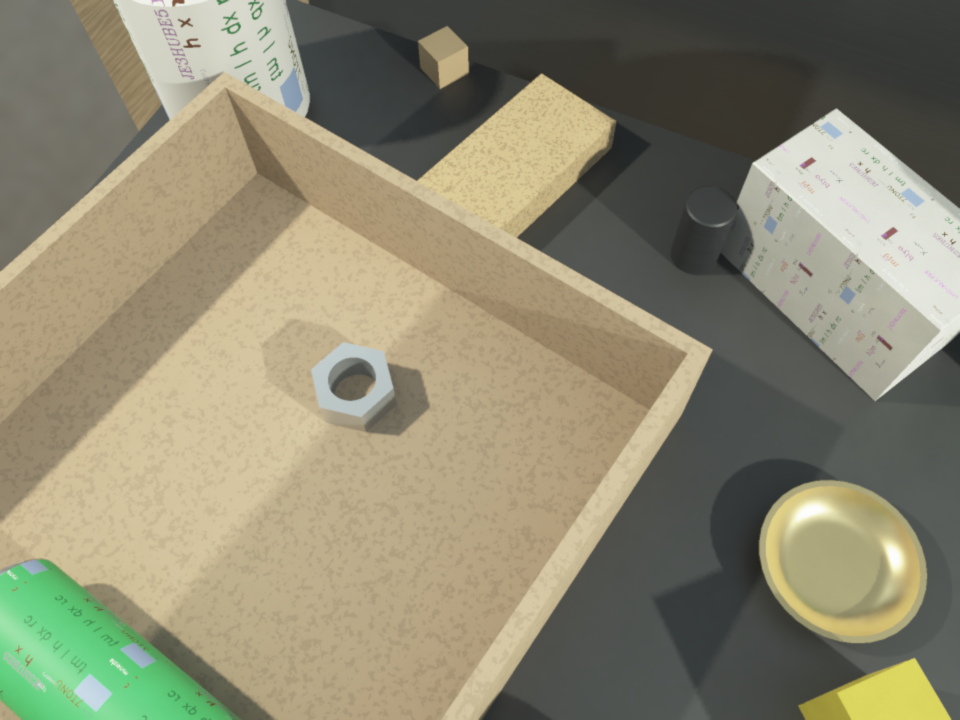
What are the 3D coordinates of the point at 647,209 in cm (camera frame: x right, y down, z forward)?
(10.0, -9.0, 52.4)

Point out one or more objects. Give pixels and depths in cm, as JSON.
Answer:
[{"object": "block", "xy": [443, 57], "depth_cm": 55.1}, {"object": "bowl", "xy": [843, 561], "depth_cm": 42.2}]

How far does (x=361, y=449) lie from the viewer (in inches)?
17.84

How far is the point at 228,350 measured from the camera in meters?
0.48

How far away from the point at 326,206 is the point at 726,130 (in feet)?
0.95

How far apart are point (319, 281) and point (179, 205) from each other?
0.290 feet

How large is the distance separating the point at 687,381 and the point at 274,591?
0.22 meters

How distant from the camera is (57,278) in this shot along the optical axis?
1.452 ft

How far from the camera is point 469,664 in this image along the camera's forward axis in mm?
404

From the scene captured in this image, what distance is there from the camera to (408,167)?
541 millimetres

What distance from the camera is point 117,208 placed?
0.45m

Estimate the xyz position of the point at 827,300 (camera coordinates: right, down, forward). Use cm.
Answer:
(17.9, -3.1, 45.1)

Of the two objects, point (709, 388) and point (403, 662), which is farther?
point (709, 388)

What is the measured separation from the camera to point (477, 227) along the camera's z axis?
428 mm

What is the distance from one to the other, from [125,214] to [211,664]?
0.763 ft

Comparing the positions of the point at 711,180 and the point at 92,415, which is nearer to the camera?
the point at 92,415

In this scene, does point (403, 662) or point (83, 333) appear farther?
point (83, 333)

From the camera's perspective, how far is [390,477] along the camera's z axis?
1.463 ft
